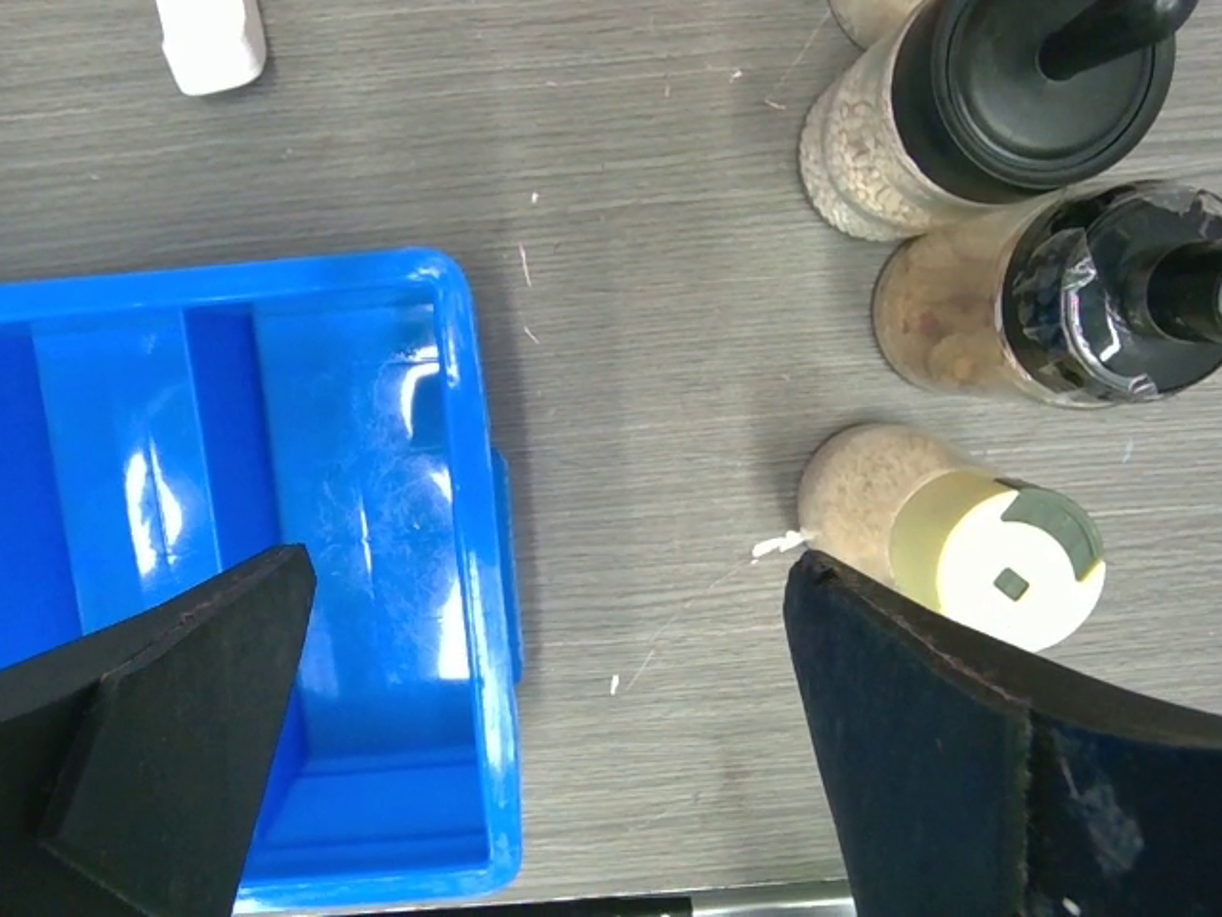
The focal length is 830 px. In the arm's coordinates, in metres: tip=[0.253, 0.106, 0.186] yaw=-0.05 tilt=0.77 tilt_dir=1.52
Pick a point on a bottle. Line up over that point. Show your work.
Bottle: at (1081, 300)
Where the gripper would land: (550, 468)
Offset right in the picture ≈ 0.137 m
Offset up in the picture ≈ 0.054 m
Picture right, in the arm's axes = (cos(yaw), sin(yaw)) = (cos(-0.05), sin(-0.05)) = (0.999, -0.050)
Picture up, in the arm's axes = (-sin(yaw), cos(yaw)) = (0.050, 0.999)
Move = offset right · picture right + offset up · picture up = 0.137 · (0.999, -0.050) + 0.054 · (0.050, 0.999) = (0.140, 0.047) m
Goal = tip + move = (0.253, 0.106) + (0.140, 0.047) = (0.393, 0.153) m
Length of the move = √(0.140² + 0.047²) = 0.148 m
Lined up before moving (within 0.02 m)? 0.148 ≥ 0.02, so no
